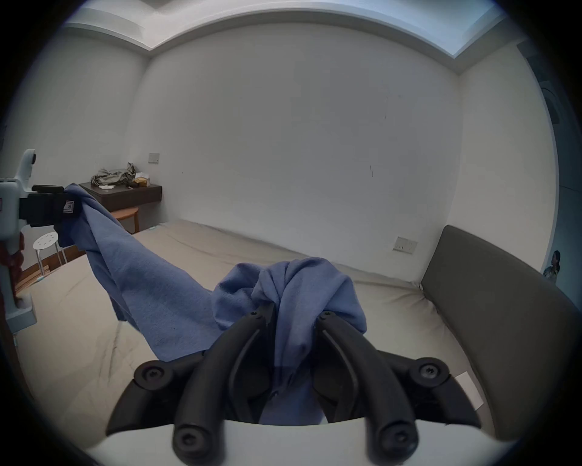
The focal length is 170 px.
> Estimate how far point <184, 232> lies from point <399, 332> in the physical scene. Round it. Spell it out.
One hundred thirty-seven centimetres.
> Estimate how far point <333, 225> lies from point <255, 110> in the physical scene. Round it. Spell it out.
Ninety-four centimetres.
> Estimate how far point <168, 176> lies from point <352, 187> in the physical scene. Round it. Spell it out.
One hundred forty-six centimetres.
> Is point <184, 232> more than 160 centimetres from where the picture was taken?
No.
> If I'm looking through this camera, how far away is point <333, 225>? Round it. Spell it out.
One hundred eight centimetres.
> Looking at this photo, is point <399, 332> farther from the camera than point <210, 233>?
No.
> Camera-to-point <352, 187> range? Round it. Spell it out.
One hundred centimetres.
